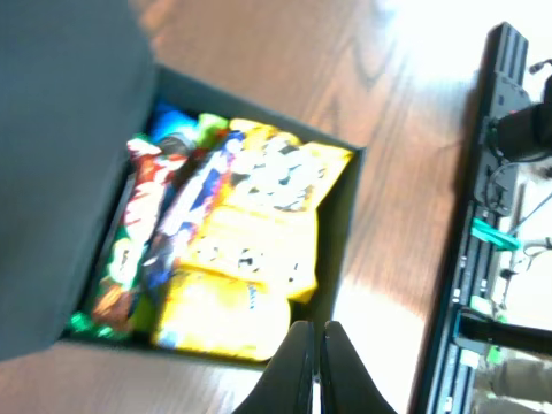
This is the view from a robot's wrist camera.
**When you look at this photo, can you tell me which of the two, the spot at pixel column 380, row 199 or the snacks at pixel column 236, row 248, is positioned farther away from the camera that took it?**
The spot at pixel column 380, row 199.

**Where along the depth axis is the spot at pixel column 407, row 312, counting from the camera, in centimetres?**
41.0 centimetres.

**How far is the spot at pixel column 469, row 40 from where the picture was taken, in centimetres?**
51.7 centimetres.

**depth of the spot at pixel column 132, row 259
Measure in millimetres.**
263 millimetres.

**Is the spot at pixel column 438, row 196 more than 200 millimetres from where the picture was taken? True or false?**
True.

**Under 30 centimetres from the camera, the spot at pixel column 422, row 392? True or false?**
False.

